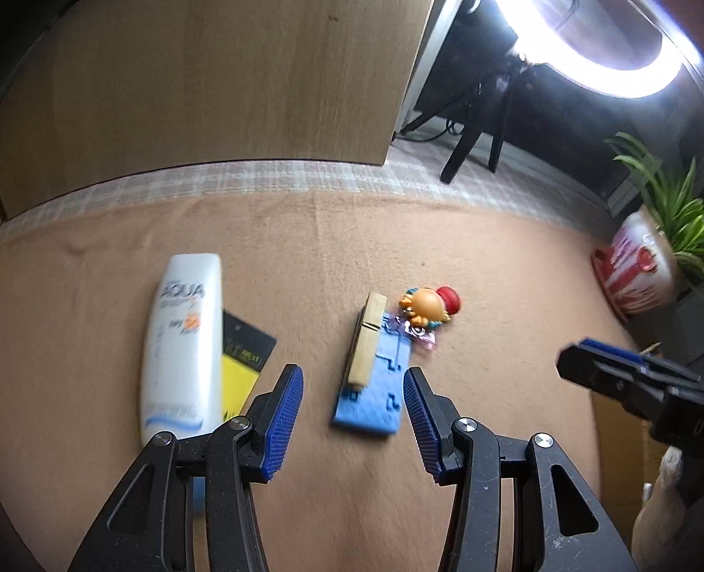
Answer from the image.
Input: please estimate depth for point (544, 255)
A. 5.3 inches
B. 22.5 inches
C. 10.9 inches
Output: C
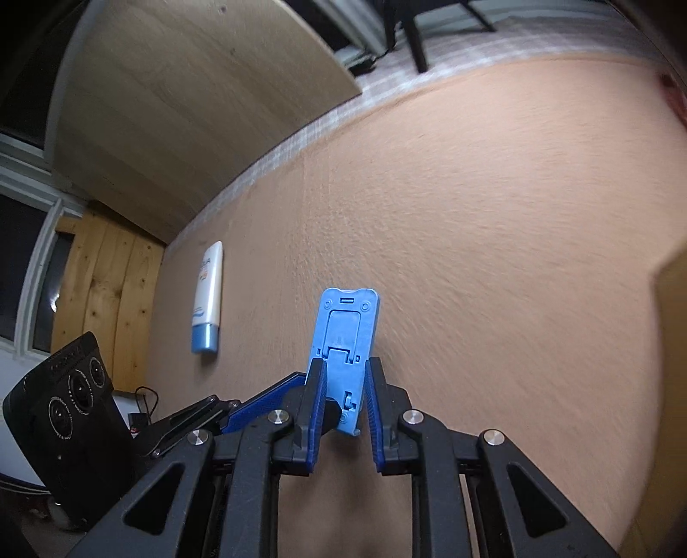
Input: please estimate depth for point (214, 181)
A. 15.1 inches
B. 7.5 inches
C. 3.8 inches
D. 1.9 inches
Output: A
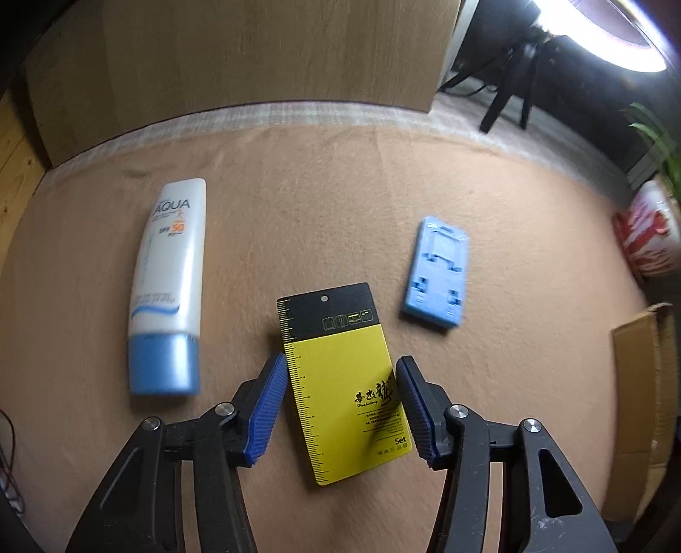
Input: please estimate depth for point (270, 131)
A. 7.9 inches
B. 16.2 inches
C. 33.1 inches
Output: A
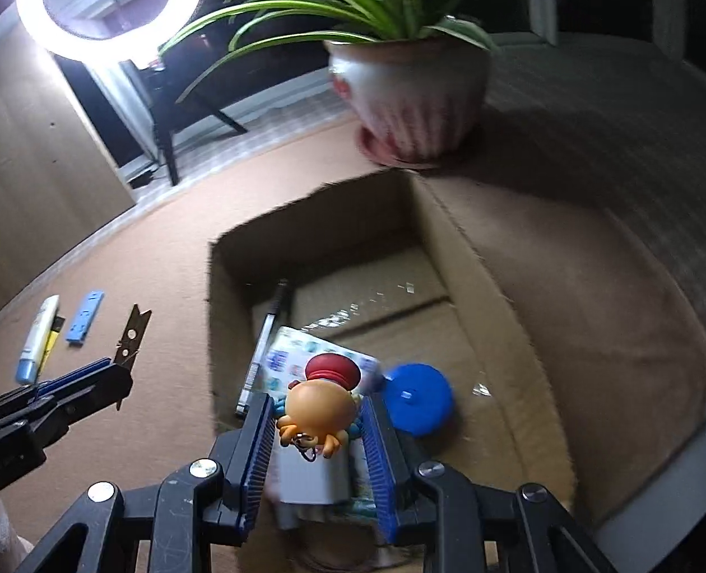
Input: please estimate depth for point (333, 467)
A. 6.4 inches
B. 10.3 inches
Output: A
